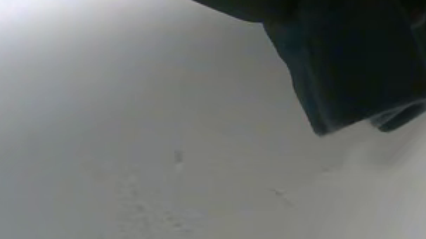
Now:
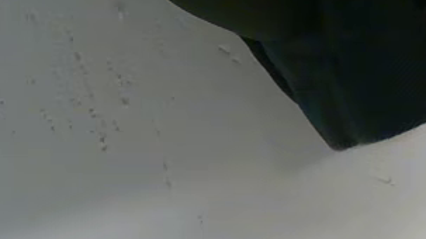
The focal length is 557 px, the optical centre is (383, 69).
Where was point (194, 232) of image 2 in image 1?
out of view
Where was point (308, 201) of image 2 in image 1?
out of view
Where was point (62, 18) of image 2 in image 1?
[127, 172]
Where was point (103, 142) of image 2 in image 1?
out of view
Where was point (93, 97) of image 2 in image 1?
out of view
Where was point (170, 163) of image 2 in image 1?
out of view
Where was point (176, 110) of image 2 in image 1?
out of view
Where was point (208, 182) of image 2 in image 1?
out of view
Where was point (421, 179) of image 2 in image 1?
out of view
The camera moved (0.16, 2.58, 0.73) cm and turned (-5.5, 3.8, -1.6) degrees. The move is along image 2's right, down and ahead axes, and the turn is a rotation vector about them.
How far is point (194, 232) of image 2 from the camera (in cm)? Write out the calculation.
Match in image 1: out of view, so can't triangulate
Estimated depth: about 15.3 cm
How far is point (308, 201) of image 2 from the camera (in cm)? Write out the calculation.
Match in image 1: out of view, so can't triangulate
Estimated depth: about 16.8 cm
